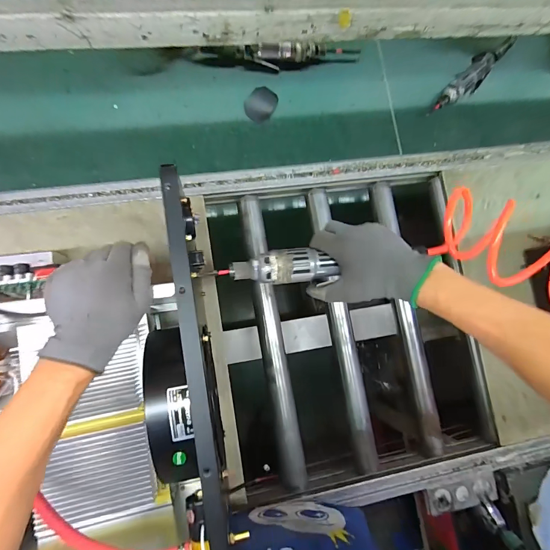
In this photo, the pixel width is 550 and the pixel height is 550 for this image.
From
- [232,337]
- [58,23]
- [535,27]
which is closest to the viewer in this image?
[58,23]

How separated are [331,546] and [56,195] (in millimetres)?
735

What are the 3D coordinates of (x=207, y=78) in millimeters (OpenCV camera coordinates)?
(-143, -418, 757)

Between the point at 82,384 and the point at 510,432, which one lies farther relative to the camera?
the point at 510,432

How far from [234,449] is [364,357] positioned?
82.5 centimetres

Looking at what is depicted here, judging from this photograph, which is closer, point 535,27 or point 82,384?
point 82,384

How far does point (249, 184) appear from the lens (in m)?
0.73

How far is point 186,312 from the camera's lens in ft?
1.32

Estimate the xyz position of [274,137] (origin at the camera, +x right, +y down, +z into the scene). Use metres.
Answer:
(-0.002, -0.285, 0.739)

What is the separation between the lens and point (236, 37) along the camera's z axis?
0.38 metres

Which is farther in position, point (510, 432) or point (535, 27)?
point (510, 432)

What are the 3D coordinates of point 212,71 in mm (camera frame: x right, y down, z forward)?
(-134, -439, 767)

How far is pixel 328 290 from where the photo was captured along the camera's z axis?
0.45 meters

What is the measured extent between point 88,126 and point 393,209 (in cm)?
65.7

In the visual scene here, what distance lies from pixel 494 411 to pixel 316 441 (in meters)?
0.41

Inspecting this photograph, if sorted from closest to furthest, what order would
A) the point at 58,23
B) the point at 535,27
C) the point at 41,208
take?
the point at 58,23, the point at 535,27, the point at 41,208

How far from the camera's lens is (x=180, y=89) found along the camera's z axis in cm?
73.7

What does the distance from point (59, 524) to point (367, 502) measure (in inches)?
20.55

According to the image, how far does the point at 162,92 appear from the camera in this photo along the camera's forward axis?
0.73 meters

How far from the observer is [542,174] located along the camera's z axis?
81.3cm

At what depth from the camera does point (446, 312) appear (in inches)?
14.99

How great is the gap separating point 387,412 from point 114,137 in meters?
1.20

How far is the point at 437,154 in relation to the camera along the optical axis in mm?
801
